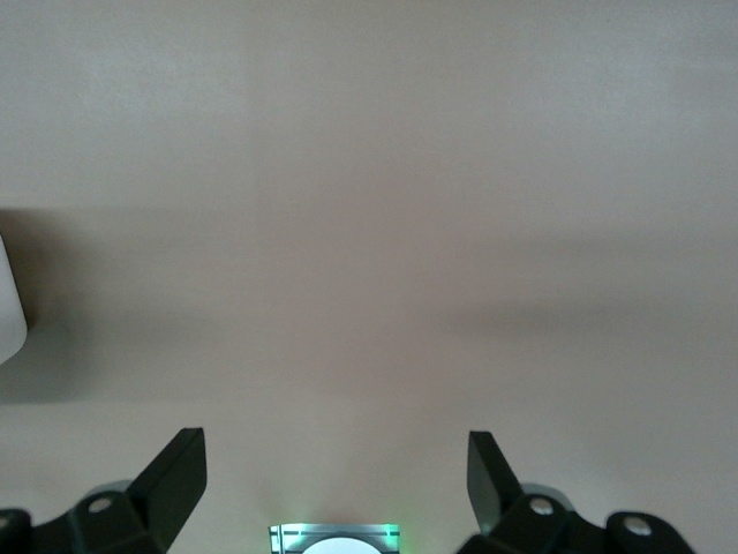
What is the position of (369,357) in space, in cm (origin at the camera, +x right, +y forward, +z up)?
(-0.3, 58.6, -10.3)

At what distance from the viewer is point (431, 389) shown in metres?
0.601

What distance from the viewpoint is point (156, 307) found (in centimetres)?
56.5

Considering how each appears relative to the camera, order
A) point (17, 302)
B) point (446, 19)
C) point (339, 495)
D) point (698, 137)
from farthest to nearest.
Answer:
1. point (339, 495)
2. point (17, 302)
3. point (698, 137)
4. point (446, 19)

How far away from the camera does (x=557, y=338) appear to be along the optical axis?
0.578 m

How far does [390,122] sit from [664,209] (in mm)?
342

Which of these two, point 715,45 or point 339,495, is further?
point 339,495

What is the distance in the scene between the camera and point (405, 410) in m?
0.611

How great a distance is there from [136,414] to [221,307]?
209mm

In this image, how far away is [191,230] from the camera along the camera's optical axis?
0.534 meters

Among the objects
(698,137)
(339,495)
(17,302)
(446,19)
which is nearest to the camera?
(446,19)

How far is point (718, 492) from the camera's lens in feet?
2.144

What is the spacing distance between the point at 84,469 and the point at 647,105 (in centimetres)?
87.4

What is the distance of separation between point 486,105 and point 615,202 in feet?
0.635

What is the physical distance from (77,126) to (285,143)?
0.234m

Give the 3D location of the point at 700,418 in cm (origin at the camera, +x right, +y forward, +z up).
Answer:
(45.8, 61.6, -19.4)

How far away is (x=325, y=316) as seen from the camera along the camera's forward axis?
1.866 ft

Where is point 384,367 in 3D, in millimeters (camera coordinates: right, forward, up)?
(17, 591, -117)

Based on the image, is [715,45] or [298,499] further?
[298,499]

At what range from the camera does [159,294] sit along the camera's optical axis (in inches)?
22.03

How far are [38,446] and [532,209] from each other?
0.743 metres

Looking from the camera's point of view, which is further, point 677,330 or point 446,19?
point 677,330

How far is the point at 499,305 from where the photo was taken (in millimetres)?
564
